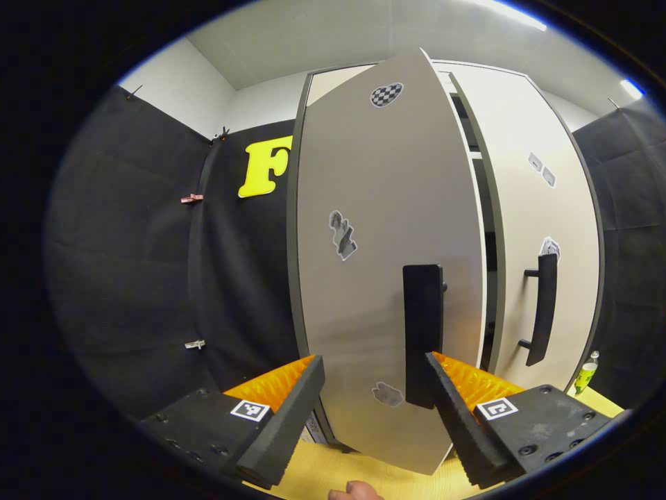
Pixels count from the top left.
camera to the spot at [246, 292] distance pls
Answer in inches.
34.5 in.

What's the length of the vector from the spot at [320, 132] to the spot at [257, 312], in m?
0.805 m.

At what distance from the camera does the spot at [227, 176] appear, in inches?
36.3 in.

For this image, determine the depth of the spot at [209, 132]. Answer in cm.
96.3 cm.

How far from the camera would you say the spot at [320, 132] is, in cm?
31.9 cm.

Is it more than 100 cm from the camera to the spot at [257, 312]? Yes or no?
No.

